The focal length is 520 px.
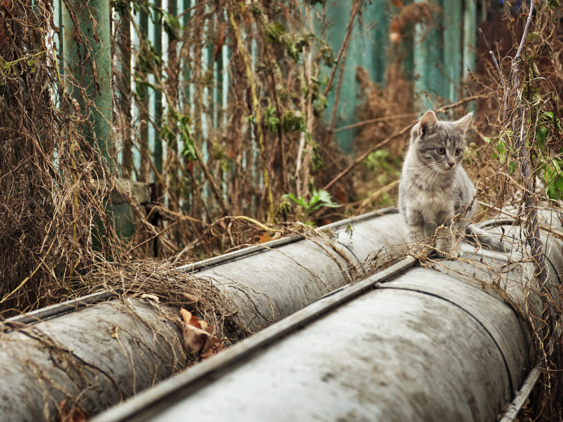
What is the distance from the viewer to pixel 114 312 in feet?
6.61

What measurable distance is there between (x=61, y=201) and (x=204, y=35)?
330cm

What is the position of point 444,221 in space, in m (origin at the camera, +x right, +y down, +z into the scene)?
(0.87, 0.05, 2.76)

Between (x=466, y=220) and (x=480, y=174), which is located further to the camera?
(x=480, y=174)

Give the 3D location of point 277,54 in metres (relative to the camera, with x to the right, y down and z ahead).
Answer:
(-0.04, -1.82, 6.02)

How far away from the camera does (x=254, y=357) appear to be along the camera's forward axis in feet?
4.75

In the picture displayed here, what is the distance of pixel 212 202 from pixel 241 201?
1.17 feet

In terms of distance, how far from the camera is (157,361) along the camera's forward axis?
1.90m

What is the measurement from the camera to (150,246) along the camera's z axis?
361 centimetres

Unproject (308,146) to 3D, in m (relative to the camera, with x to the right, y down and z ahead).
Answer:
(0.27, -0.64, 5.16)

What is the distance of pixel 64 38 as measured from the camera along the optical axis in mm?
2814

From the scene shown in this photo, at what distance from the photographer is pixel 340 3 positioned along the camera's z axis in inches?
299

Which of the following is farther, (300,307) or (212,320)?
(300,307)

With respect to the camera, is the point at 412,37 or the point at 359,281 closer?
the point at 359,281

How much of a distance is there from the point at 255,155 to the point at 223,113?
737mm

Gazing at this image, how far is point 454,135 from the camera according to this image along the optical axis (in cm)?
296

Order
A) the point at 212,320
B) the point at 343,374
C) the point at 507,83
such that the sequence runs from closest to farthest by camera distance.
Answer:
the point at 343,374 → the point at 212,320 → the point at 507,83

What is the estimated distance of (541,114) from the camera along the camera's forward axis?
8.24 ft

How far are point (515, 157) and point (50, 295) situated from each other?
237 centimetres

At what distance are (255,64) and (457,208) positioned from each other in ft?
10.3

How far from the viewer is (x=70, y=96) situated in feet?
8.89

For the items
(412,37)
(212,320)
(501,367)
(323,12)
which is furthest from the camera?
(412,37)

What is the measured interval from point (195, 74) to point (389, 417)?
13.3 feet
